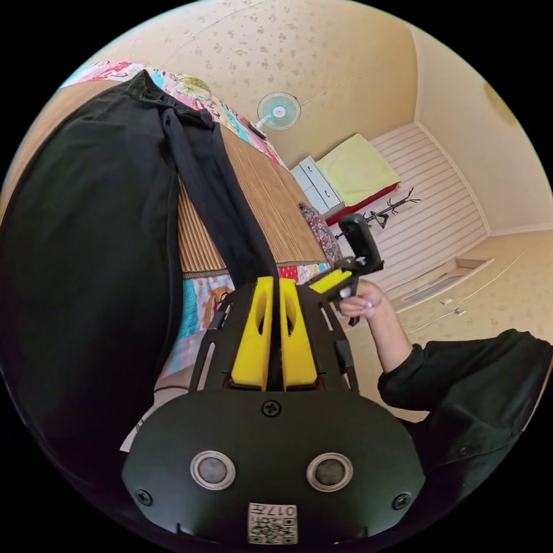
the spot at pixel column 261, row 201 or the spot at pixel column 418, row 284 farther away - the spot at pixel column 418, row 284
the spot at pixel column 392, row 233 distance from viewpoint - 2.28 m
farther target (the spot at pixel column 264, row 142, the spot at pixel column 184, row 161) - the spot at pixel column 264, row 142
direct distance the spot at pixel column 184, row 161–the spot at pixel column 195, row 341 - 0.35 m
